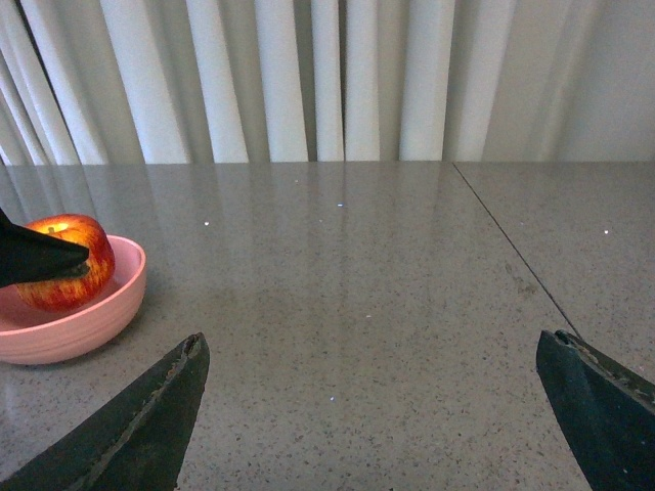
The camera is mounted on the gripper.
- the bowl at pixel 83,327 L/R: Left.
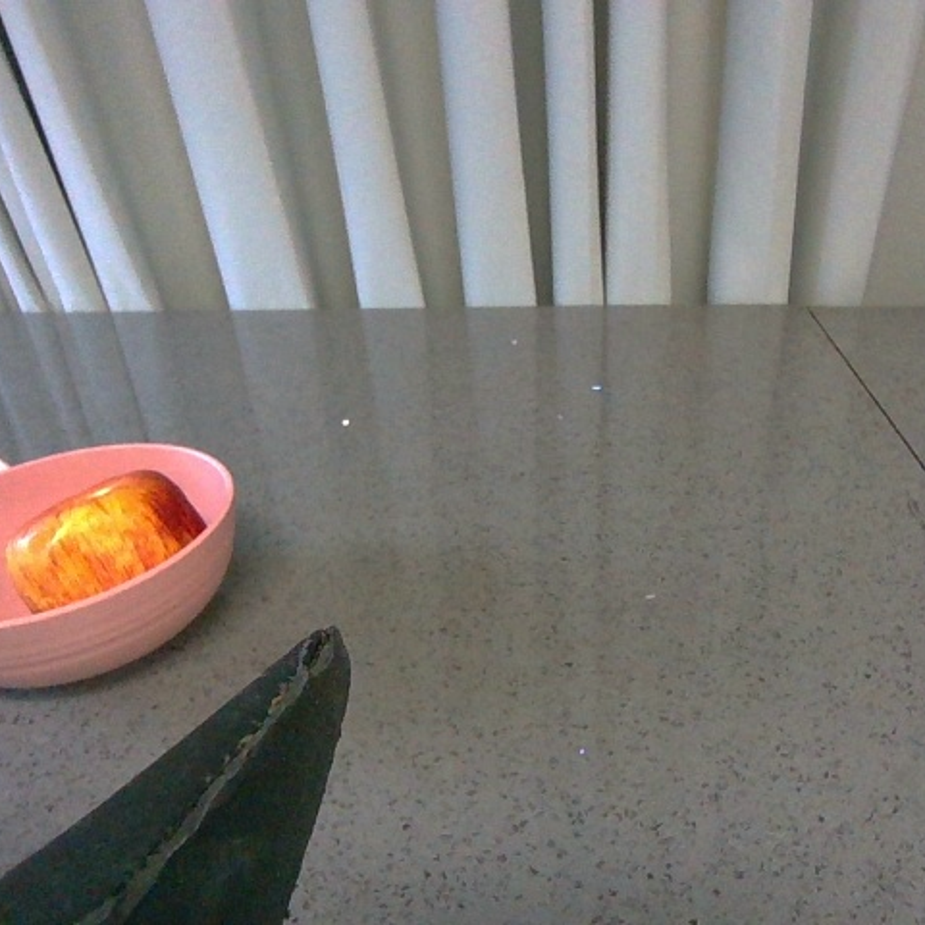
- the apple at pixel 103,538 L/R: Left.
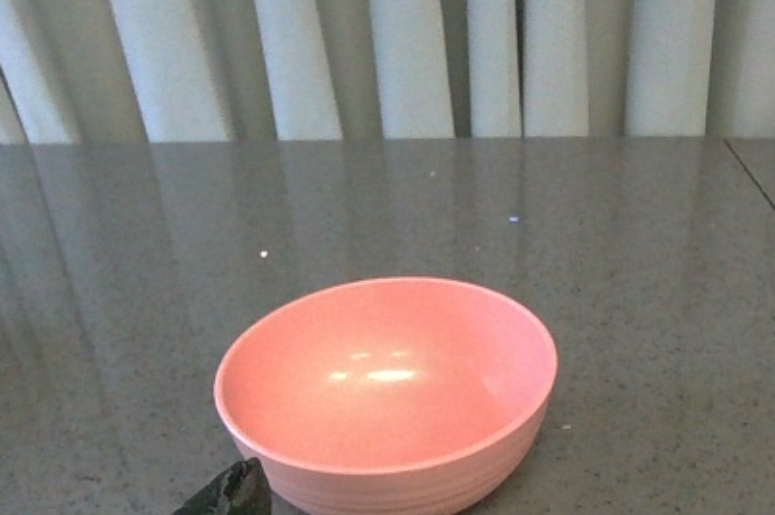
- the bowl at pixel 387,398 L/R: Left.
